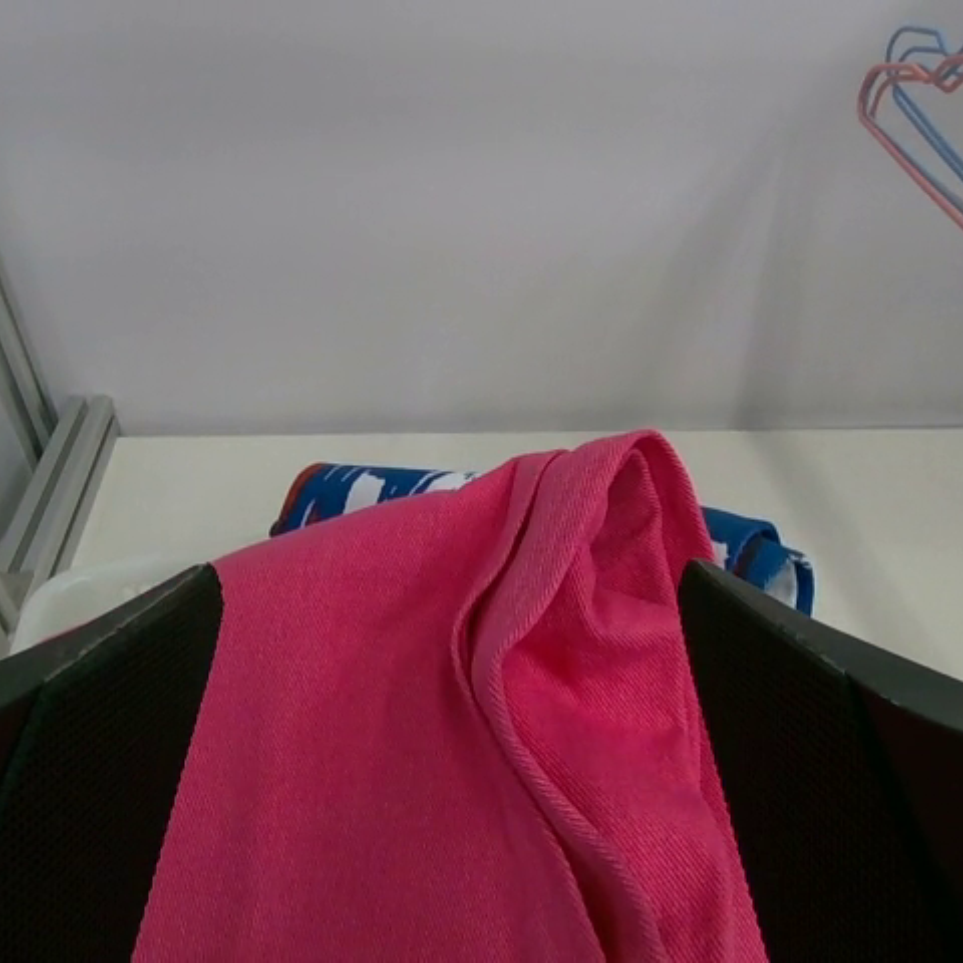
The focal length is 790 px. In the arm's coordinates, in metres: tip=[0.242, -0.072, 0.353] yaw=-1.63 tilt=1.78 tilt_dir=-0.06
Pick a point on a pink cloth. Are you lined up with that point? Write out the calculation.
Pink cloth: pixel (450, 703)
Where the gripper would land, going straight down: (450, 892)
Gap right in the image ~ 0.000 m
Gap up in the image ~ 0.051 m
Image right, in the arm's axes = (cos(yaw), sin(yaw)) = (cos(-1.63), sin(-1.63)) = (-0.059, -0.998)
Image up, in the arm's axes = (-sin(yaw), cos(yaw)) = (0.998, -0.059)
Move = gap right * image right + gap up * image up = 0.000 * (-0.059, -0.998) + 0.051 * (0.998, -0.059) = (0.051, -0.003) m
Goal = tip + move = (0.242, -0.072) + (0.051, -0.003) = (0.293, -0.075) m
Distance to move = sqrt(0.051**2 + (-0.003)**2) = 0.051 m
Lined up (within 0.02 m)? 0.051 >= 0.02, so no
